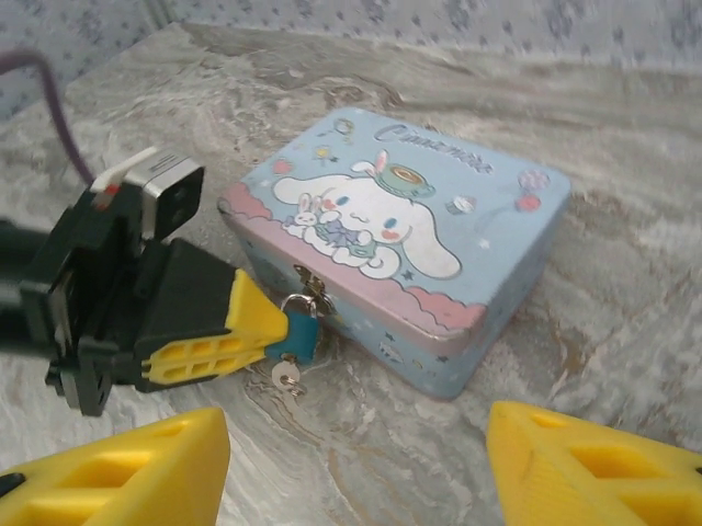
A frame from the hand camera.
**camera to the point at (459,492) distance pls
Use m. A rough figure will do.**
I'd estimate 0.21 m.

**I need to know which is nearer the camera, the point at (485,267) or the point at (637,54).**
The point at (485,267) is nearer the lens.

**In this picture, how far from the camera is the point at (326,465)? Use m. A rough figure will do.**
0.23 m, roughly.

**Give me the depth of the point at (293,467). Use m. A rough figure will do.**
Close to 0.23 m.

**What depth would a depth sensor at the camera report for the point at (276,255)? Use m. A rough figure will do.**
Depth: 0.24 m.

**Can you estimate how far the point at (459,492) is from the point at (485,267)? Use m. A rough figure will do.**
roughly 0.11 m

